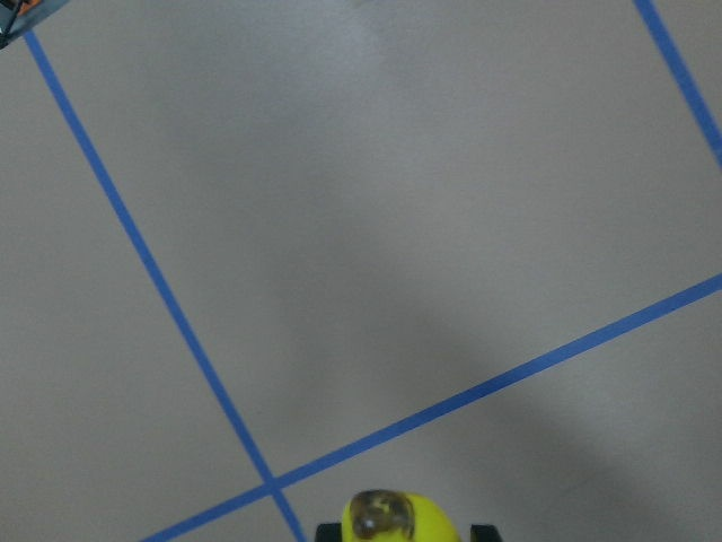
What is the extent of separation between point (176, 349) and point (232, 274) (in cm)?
7.8

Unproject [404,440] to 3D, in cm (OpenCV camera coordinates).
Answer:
(3.3, 13.0, 39.5)

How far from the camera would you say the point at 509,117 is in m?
0.358

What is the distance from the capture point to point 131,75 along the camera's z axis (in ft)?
1.288

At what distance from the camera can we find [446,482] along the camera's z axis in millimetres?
394

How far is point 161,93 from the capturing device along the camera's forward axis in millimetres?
391

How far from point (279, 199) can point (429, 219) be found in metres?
0.112

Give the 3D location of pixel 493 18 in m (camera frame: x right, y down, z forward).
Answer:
(0.090, -0.170, 0.352)

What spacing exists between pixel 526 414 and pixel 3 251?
433mm

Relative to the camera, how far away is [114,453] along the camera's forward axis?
432 millimetres

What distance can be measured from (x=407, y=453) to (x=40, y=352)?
0.313m

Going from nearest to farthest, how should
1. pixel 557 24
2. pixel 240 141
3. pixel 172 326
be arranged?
pixel 557 24 < pixel 240 141 < pixel 172 326

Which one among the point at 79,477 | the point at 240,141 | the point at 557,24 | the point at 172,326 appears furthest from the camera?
the point at 79,477

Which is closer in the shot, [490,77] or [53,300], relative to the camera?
[490,77]

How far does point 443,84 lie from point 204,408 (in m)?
0.306

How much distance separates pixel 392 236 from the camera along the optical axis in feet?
1.242

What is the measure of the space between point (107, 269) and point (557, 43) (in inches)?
14.65

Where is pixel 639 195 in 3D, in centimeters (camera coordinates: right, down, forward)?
(18.8, -5.0, 35.1)

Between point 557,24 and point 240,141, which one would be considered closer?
point 557,24

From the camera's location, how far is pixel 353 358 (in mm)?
393

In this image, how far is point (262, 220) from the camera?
39.1 cm

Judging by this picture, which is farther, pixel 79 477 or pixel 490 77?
pixel 79 477

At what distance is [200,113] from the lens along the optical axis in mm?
389
